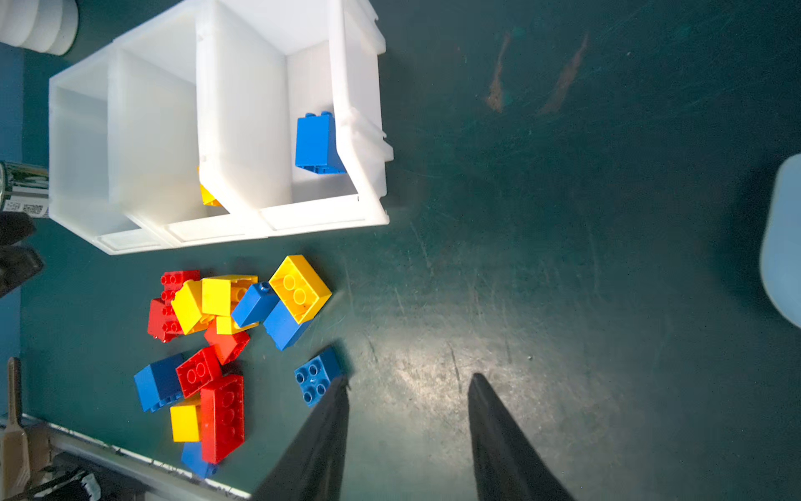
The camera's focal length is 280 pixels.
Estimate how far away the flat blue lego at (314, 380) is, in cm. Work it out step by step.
True size ≈ 3.9 cm
Edge pixels: (301, 390), (338, 364)
Size in pixels = √((338 - 301)² + (390 - 364)²) = 45 px
Distance from the camera = focal length · true size / size in pixels = 280 · 3.9 / 45 = 24.3 cm
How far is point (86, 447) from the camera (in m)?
0.387
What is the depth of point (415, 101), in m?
0.238
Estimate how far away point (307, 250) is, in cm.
27.3
